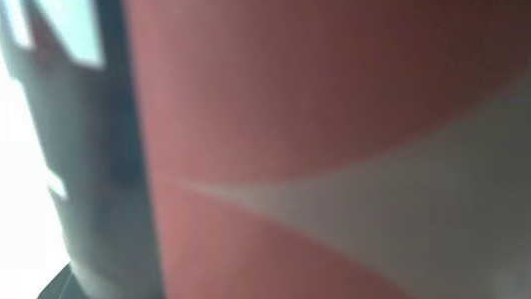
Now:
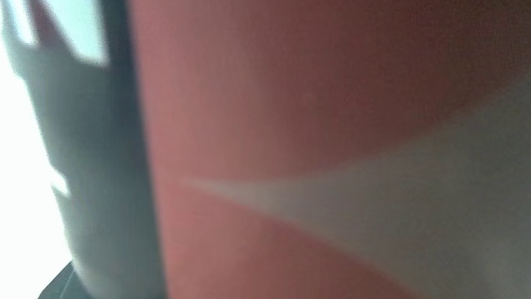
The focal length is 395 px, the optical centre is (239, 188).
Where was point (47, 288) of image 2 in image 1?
on the gripper
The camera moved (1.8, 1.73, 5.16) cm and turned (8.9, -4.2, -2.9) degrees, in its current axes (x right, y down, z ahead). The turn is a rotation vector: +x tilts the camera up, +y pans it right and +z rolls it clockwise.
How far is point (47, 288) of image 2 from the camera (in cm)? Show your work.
Same point in image 1: it moves with the camera, so can't triangulate
Estimated depth ≈ 6.7 cm
